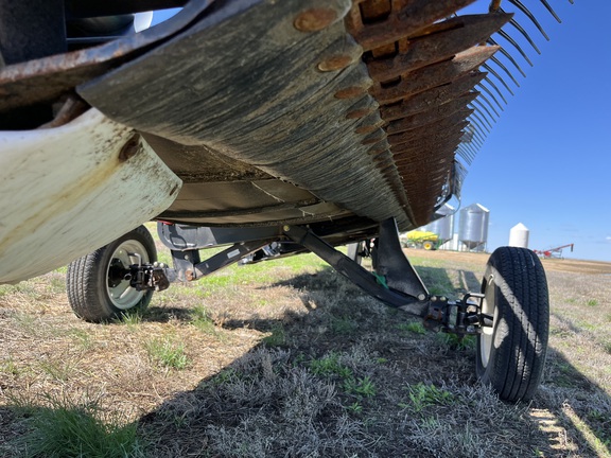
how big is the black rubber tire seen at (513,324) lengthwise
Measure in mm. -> Somewhere around 665 mm.
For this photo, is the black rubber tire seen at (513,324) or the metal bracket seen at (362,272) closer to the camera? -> The black rubber tire is closer to the camera.
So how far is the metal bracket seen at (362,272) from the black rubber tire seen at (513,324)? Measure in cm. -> It comes to 76 cm.
